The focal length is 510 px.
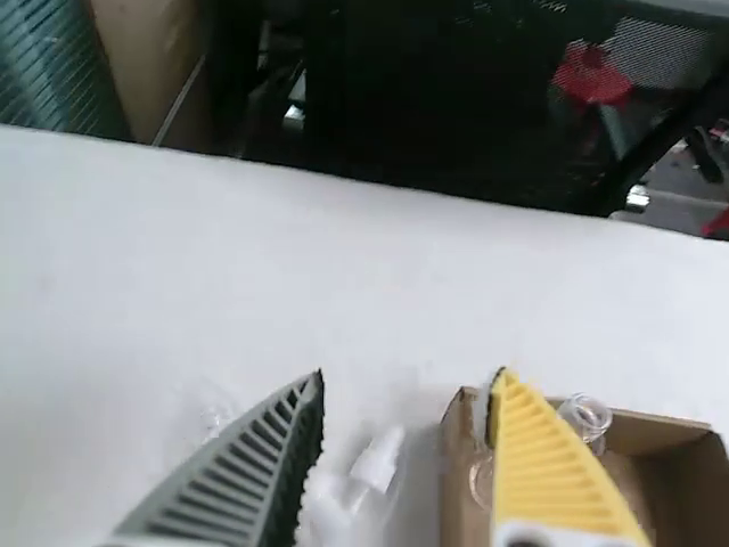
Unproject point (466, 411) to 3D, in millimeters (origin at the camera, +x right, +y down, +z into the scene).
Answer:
(57, 79, 294)

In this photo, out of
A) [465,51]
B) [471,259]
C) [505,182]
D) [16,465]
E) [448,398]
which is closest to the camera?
[16,465]

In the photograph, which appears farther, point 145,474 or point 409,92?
point 409,92

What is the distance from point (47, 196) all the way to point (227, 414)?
241 millimetres

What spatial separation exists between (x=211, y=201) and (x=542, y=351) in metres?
0.291

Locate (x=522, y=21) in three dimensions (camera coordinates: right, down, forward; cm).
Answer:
(14.8, -24.0, 48.9)

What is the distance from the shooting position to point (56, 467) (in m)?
0.286

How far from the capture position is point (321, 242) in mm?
420

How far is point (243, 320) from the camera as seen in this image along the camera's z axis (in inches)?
14.29

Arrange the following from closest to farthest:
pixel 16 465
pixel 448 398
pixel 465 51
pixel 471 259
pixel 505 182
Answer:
pixel 16 465 < pixel 448 398 < pixel 471 259 < pixel 465 51 < pixel 505 182

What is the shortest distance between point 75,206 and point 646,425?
0.430 metres

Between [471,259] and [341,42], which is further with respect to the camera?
[341,42]

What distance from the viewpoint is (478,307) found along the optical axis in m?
0.400

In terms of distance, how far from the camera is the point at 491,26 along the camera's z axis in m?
0.502

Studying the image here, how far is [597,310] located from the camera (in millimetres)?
416

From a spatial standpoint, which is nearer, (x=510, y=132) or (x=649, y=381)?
(x=649, y=381)

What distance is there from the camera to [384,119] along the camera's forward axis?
2.104ft

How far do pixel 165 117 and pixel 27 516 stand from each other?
116.5cm

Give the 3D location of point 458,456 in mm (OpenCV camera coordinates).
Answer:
(52, 102, 290)

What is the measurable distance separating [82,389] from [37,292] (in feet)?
0.283

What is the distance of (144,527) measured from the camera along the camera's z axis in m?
0.077

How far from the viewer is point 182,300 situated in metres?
0.366

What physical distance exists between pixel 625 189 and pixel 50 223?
0.645 meters
